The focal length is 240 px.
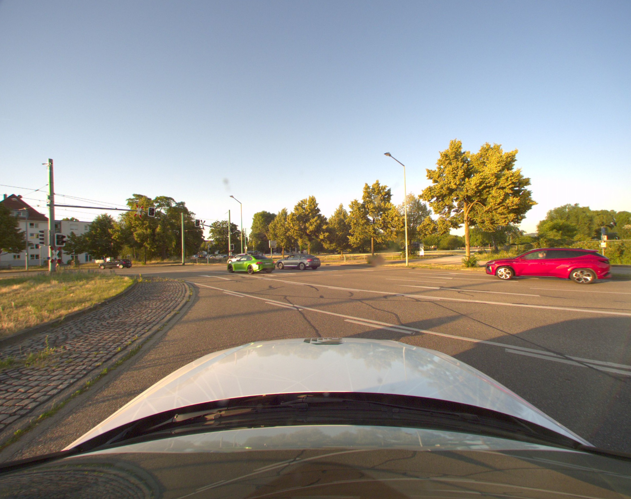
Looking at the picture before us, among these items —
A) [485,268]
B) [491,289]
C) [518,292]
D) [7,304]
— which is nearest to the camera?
[7,304]

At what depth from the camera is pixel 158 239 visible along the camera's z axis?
3948 centimetres

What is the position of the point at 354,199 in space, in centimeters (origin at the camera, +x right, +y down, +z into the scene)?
(364, -510, 2520)

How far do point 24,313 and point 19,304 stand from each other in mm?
2141

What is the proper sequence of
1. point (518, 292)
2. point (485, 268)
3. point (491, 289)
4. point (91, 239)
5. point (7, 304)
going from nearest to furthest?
1. point (7, 304)
2. point (518, 292)
3. point (491, 289)
4. point (485, 268)
5. point (91, 239)

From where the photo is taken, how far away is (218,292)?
940 centimetres

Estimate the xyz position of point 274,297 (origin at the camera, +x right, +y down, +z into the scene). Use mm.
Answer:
(-1527, 1652, 7936)

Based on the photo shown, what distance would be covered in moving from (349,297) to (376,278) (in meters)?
5.75

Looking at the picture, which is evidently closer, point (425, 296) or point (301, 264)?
point (425, 296)

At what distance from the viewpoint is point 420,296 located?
794cm

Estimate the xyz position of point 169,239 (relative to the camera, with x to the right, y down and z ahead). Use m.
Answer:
(-28.42, -1.56, 44.57)

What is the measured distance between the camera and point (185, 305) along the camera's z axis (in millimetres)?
6845

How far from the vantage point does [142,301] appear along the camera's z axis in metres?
7.28

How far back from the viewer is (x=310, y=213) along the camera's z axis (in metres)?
32.9

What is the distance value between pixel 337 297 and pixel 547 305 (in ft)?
18.9

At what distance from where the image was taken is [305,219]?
3448 cm

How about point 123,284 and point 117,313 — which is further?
point 123,284

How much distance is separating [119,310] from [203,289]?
4.06m

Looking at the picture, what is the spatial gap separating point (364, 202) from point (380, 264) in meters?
6.82

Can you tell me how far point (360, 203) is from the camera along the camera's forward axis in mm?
27010

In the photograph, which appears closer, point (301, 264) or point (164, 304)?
point (164, 304)

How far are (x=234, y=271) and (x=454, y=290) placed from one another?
15202 millimetres

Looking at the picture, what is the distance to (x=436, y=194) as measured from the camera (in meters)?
19.7
